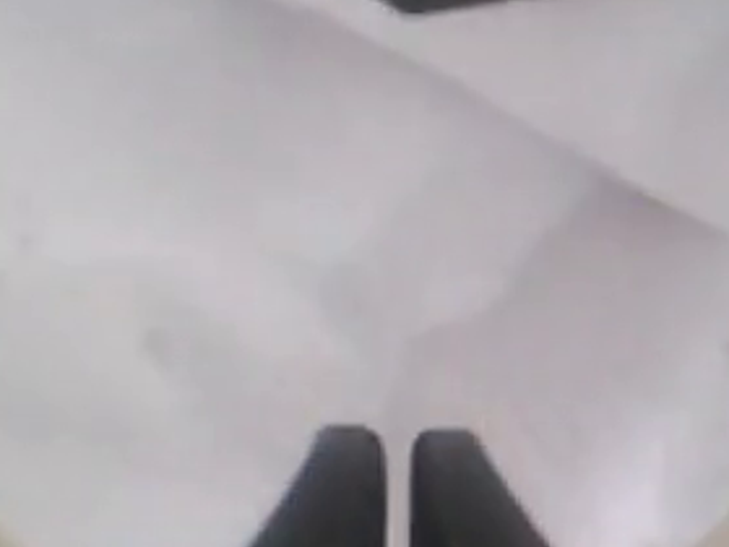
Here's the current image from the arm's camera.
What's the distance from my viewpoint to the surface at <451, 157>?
21.4 centimeters.
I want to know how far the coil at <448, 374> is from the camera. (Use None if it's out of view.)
None
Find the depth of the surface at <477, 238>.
21.5 centimeters.
